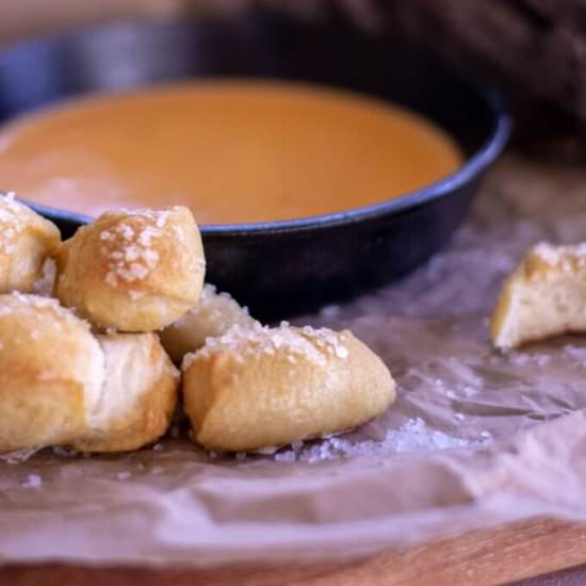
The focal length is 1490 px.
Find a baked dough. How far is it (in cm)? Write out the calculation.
Position in the image: (280, 386)
Edges: (184, 396), (391, 377)
Apparent span = sqrt((391 - 184)**2 + (396 - 377)**2) = 208 px
True span ~ 4.2 cm
Depth = focal length * true span / apparent span = 1490 * 4.2 / 208 = 30.1 cm
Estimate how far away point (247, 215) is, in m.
0.381
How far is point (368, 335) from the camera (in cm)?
35.5
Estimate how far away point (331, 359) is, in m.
0.305
